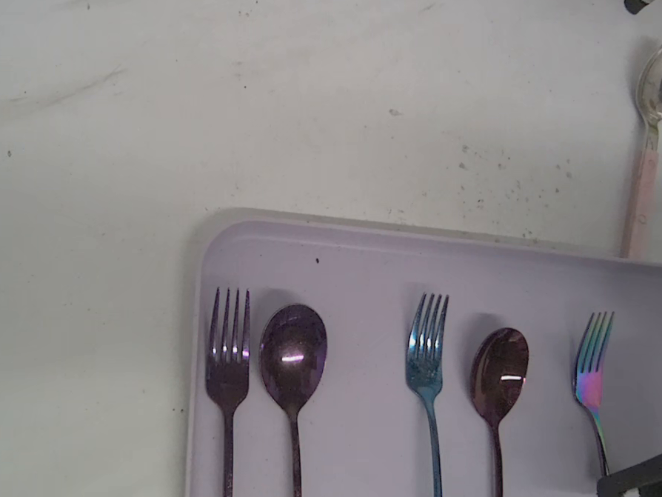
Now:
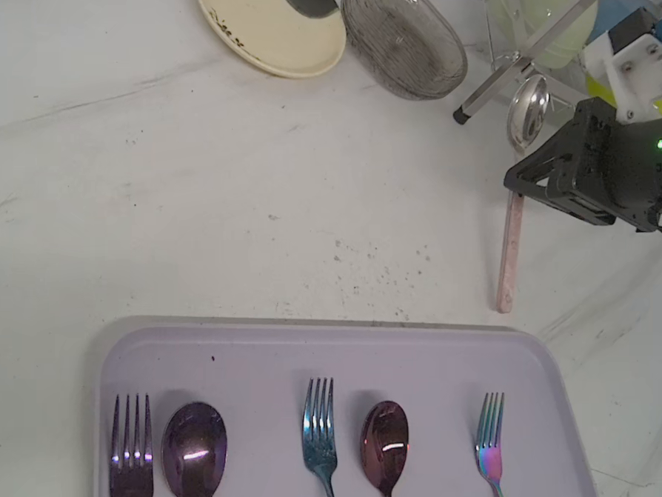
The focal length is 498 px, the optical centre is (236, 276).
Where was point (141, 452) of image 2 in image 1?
[238, 348]
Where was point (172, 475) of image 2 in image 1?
[267, 375]
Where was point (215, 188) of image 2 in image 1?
[333, 74]
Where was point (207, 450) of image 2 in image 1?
[306, 355]
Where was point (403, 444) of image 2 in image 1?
[520, 376]
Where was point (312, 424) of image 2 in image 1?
[418, 342]
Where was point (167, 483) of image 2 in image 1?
[263, 382]
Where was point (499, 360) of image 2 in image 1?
[640, 298]
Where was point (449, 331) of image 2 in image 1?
[586, 259]
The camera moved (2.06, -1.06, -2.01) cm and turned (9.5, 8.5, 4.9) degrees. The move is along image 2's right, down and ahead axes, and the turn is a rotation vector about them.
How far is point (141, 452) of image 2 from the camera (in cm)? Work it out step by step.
Same point in image 1: (238, 348)
Lens distortion: small, but non-square pixels can throw off triangulation
Depth ≈ 27.8 cm
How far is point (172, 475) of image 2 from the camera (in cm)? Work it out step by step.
Same point in image 1: (267, 375)
Lens distortion: small, but non-square pixels can throw off triangulation
Depth ≈ 27.9 cm
